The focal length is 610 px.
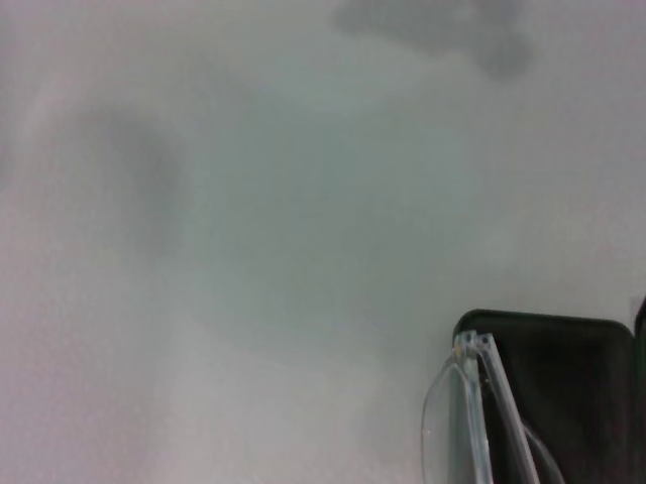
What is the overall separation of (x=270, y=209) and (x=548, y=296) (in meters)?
0.120

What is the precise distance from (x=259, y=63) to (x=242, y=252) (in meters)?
0.094

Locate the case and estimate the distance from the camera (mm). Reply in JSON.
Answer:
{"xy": [565, 348], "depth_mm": 236}

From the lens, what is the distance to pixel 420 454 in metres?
0.228

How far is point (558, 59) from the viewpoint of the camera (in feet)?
0.939

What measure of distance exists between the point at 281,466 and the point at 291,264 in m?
0.078

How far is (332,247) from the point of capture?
10.09 inches

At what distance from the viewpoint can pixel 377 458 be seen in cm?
22.8

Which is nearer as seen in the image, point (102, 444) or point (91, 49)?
point (102, 444)

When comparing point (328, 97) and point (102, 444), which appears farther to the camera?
point (328, 97)

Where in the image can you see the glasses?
(459, 425)

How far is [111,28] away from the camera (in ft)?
0.965

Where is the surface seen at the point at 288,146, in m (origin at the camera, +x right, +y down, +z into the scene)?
(-0.019, -0.044, 0.272)

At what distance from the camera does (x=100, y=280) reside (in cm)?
25.2

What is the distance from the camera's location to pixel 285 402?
0.771 feet

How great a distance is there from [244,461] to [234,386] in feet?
0.090

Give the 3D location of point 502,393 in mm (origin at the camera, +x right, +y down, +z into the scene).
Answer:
(61, 53, 219)

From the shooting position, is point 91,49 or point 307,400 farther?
point 91,49

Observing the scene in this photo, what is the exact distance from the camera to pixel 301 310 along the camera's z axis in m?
0.247
